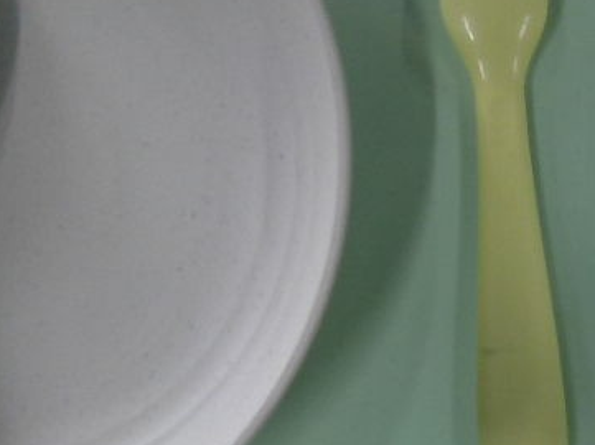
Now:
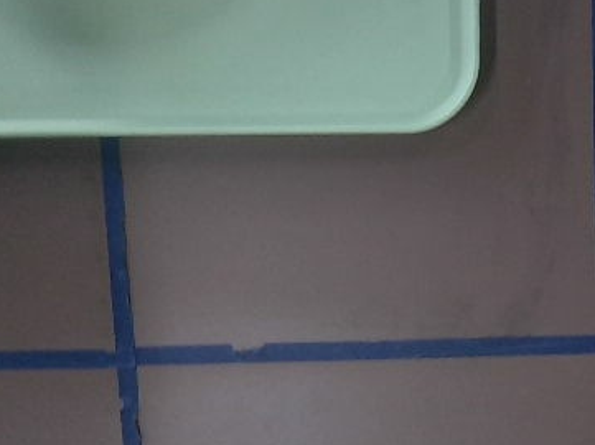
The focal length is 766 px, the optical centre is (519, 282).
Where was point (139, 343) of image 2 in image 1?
out of view
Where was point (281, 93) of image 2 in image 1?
out of view
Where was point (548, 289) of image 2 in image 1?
out of view
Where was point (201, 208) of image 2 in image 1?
out of view
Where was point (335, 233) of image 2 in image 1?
out of view
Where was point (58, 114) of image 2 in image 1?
out of view
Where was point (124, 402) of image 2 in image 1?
out of view
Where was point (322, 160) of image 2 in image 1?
out of view
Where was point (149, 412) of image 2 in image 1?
out of view
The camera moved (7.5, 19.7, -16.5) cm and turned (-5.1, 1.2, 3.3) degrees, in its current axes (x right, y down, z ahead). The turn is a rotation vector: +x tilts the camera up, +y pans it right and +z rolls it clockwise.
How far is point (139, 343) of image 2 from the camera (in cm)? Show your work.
In image 1: out of view, so can't triangulate
Depth by eye ~ 38.7 cm
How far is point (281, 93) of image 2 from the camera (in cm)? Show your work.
In image 1: out of view, so can't triangulate
Depth by eye ~ 37.1 cm
